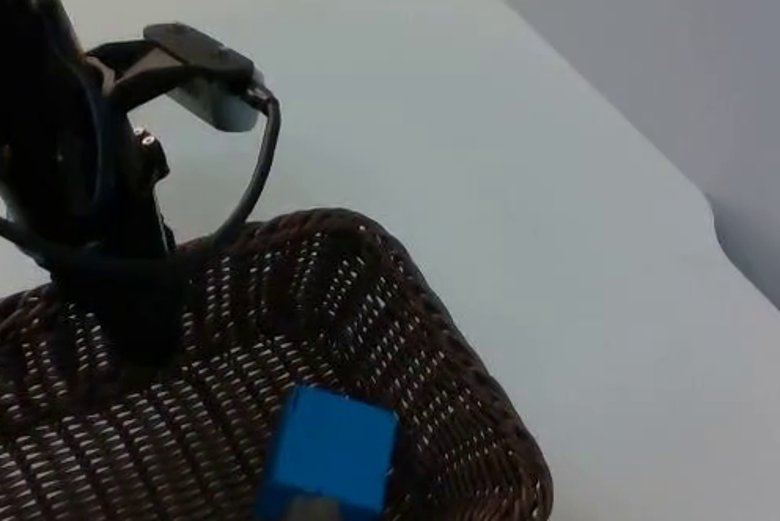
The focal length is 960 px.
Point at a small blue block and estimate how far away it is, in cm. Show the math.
Pixel: (348, 432)
Edge pixels: (271, 450), (385, 478)
Apparent size = sqrt((385 - 271)^2 + (478 - 450)^2) = 117 px
Real size ≈ 5.6 cm
Depth = focal length * real size / apparent size = 960 * 5.6 / 117 = 45.9 cm
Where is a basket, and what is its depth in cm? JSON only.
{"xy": [16, 491], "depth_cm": 49.1}
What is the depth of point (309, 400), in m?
0.477
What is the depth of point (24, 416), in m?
0.498
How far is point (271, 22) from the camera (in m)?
0.745
